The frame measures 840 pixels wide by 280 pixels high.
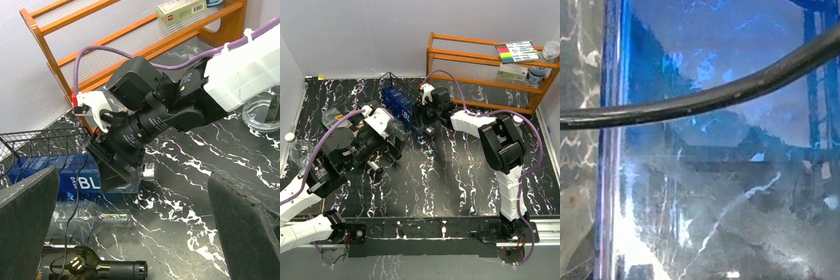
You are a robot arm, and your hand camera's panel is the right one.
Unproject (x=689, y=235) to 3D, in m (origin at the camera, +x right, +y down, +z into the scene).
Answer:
(-0.002, 0.018, 0.108)

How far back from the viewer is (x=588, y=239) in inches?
7.14

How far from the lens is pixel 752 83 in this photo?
90 mm

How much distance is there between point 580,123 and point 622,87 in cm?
1.5

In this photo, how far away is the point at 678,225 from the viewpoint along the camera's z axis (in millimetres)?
108

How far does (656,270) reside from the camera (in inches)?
4.25

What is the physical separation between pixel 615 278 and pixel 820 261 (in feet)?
0.125

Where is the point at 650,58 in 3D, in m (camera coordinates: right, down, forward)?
(-0.009, -0.015, 0.114)

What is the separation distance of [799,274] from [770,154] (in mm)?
23

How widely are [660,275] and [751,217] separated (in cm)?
2.0

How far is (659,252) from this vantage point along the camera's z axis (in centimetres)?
10.8

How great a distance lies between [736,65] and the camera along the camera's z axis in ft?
0.362

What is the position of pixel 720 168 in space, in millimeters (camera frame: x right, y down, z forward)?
(4, 5, 109)

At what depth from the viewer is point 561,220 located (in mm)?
173

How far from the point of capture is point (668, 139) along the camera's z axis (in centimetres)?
11.1

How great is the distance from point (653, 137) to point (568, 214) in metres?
0.072

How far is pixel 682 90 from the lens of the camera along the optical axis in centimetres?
11.2
